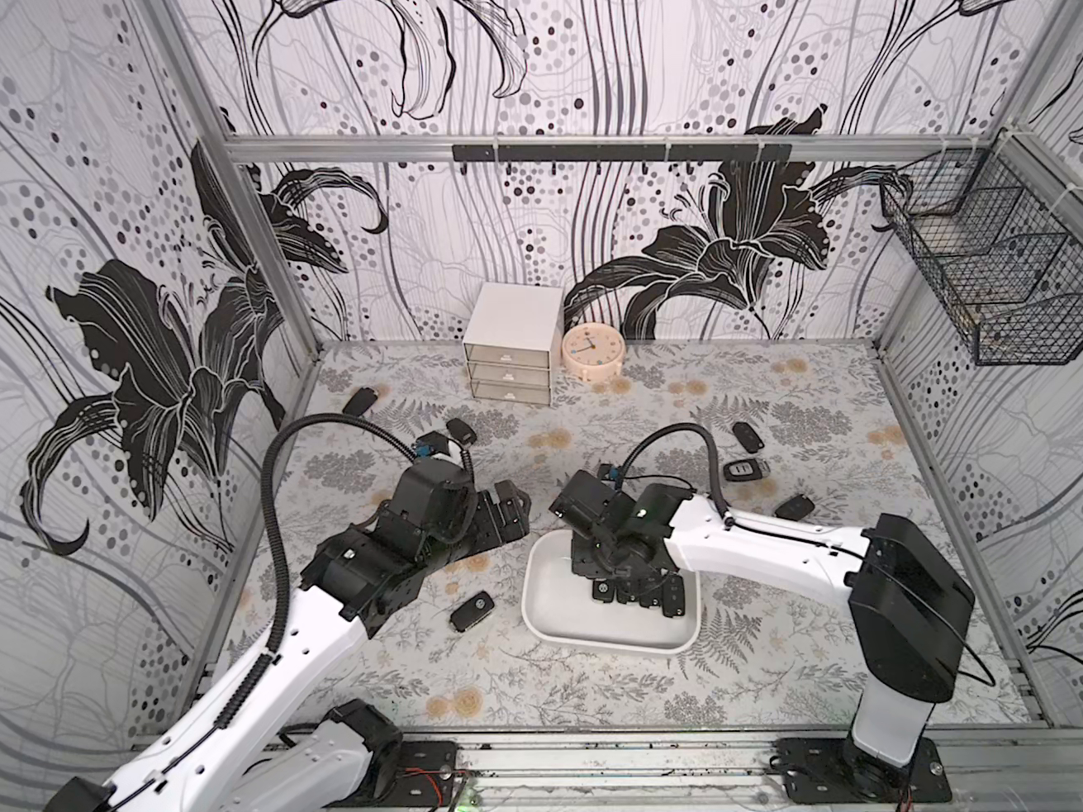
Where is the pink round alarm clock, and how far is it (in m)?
(592, 353), 1.187 m
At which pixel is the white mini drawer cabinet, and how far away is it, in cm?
(511, 341), 104.1 cm
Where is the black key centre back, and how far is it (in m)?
(458, 428), 1.093 m
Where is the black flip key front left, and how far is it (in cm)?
(469, 613), 88.2 cm
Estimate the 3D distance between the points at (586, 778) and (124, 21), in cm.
110.6
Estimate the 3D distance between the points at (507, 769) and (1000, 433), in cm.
88.9
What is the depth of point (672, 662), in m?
0.841
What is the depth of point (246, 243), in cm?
103.6
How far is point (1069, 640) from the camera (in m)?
0.814
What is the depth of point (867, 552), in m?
0.486
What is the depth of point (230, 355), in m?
0.994
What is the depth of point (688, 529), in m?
0.582
